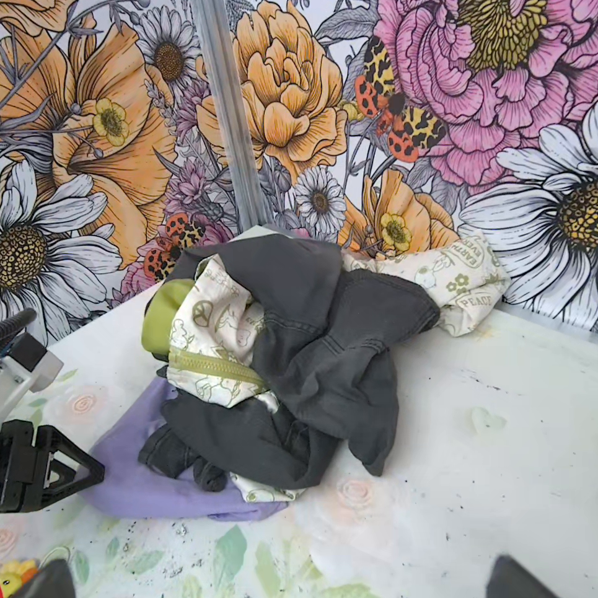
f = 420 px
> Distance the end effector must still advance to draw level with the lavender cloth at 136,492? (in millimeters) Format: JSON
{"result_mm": 246}
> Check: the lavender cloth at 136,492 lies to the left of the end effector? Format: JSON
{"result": true}
